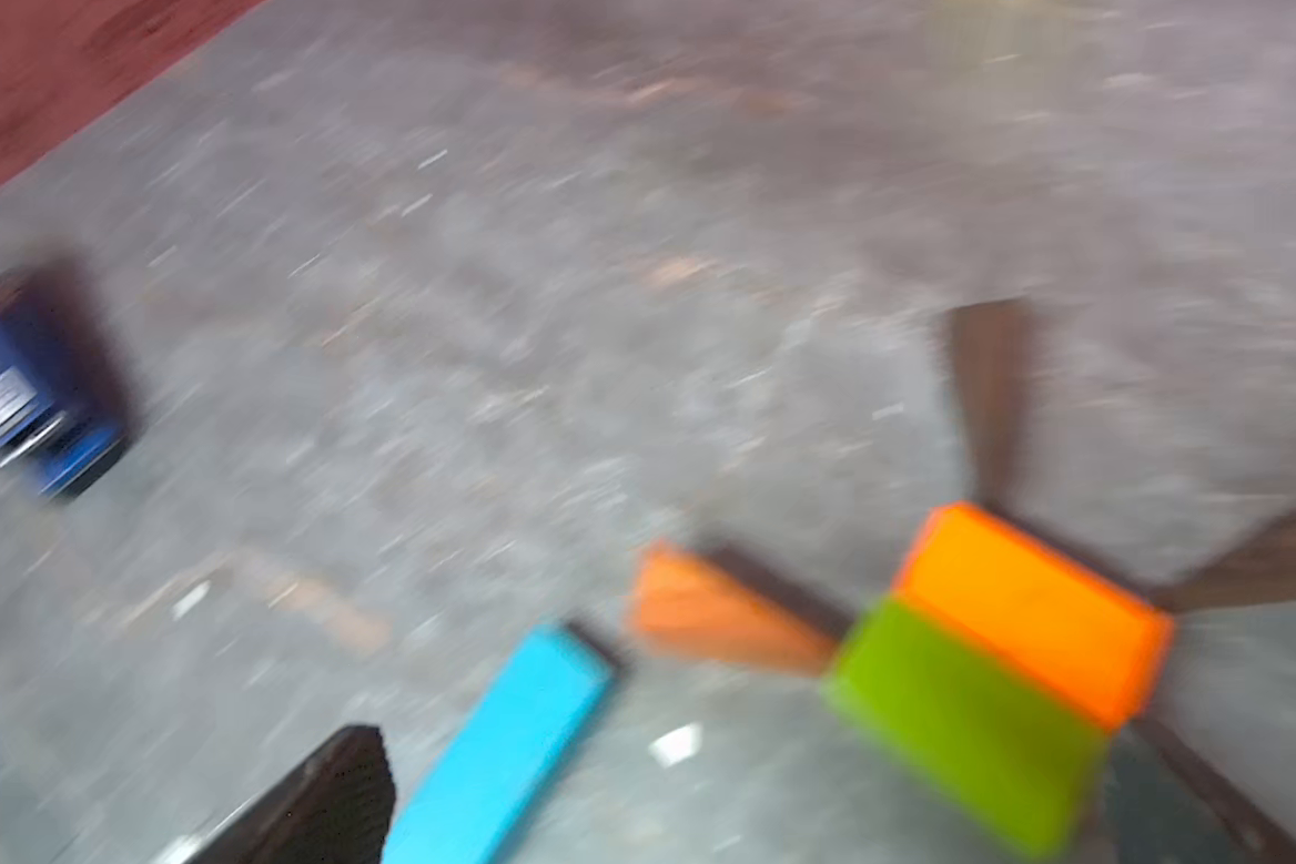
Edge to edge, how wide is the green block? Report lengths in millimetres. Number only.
32
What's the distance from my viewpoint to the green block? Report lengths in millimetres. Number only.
183
